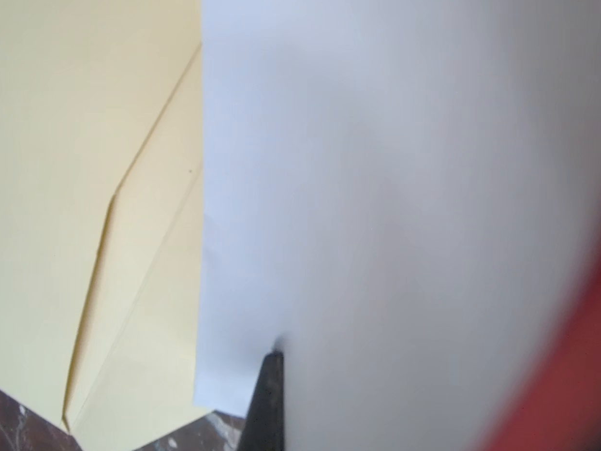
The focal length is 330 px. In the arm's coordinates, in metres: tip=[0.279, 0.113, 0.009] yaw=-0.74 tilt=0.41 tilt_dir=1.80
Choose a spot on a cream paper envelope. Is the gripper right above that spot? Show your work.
Cream paper envelope: pixel (25, 162)
Where the gripper would land: (285, 364)
Offset right in the image: about -0.093 m
Offset up in the image: about 0.051 m
Image right, in the arm's axes = (cos(yaw), sin(yaw)) = (cos(-0.74), sin(-0.74)) = (0.738, -0.674)
Image up, in the arm's axes = (-sin(yaw), cos(yaw)) = (0.674, 0.738)
Move = offset right * image right + offset up * image up = -0.093 * (0.738, -0.674) + 0.051 * (0.674, 0.738) = (-0.034, 0.100) m
New position = tip + move = (0.279, 0.113) + (-0.034, 0.100) = (0.245, 0.213) m
Distance to move = sqrt((-0.034)^2 + 0.100^2) = 0.106 m
Lined up (within 0.02 m)? 0.106 >= 0.02, so no
